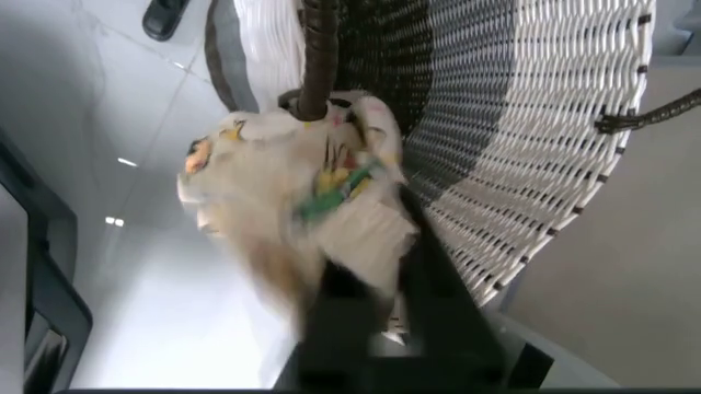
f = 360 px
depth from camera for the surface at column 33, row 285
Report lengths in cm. about 34.6 centimetres
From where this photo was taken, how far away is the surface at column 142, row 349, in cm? about 63.9 centimetres
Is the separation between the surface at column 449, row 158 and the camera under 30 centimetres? no
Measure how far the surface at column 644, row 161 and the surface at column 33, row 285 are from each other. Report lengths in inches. about 45.7 inches
